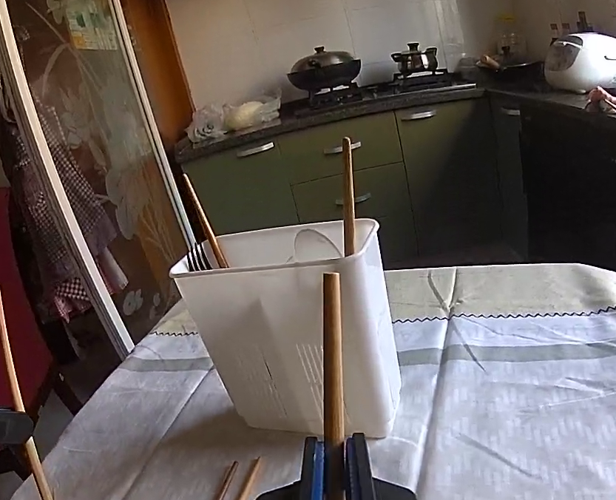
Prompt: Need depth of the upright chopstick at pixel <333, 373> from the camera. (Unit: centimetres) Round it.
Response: 14cm

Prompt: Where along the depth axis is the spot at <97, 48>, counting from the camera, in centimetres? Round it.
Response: 129cm

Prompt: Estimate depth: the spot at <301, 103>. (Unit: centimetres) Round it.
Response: 210cm

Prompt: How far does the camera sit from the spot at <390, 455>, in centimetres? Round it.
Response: 31cm

